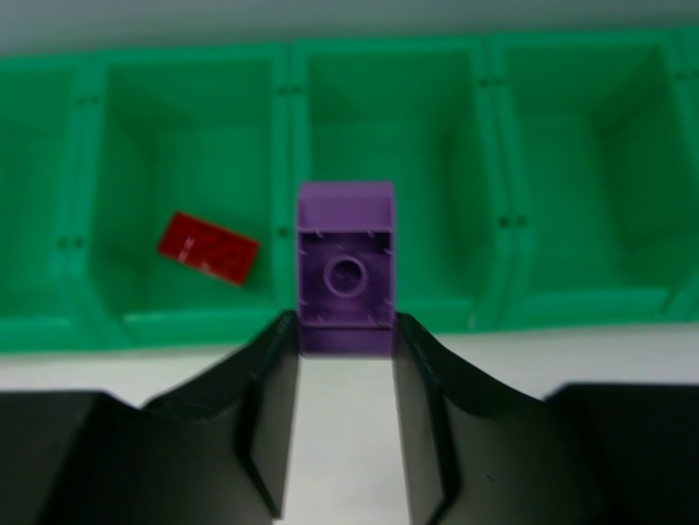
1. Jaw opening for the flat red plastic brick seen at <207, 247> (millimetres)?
Maybe 32 mm.
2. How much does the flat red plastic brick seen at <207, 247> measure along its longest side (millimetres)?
Roughly 62 mm at its longest.
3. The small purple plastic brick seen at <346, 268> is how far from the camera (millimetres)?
141 mm, roughly.
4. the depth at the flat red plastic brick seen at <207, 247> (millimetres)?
Depth: 285 mm.
